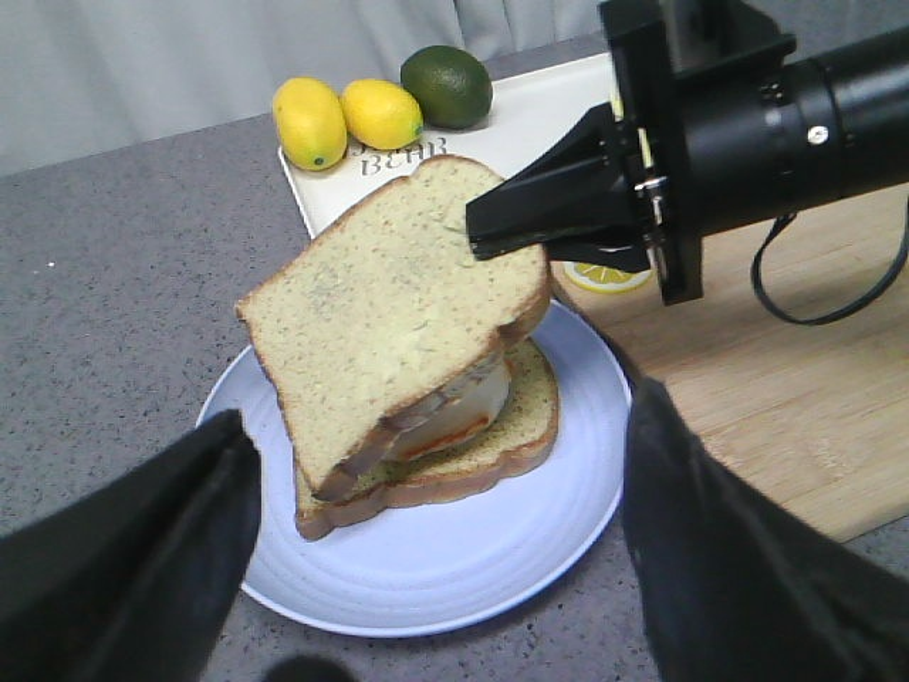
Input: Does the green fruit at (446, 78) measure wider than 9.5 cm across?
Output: no
